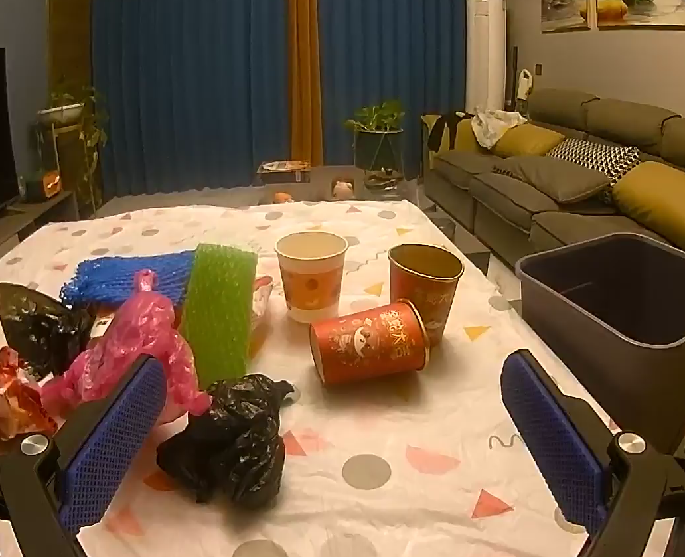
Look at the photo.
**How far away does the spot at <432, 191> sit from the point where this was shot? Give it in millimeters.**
approximately 2855 millimeters

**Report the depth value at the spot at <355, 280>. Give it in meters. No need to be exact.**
approximately 0.50 meters

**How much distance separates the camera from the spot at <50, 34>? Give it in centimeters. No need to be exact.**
approximately 192 centimeters

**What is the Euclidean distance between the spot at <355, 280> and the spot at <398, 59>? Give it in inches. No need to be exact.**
approximately 125 inches

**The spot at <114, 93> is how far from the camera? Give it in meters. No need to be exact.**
approximately 2.77 meters

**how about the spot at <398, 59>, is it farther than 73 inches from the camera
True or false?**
true

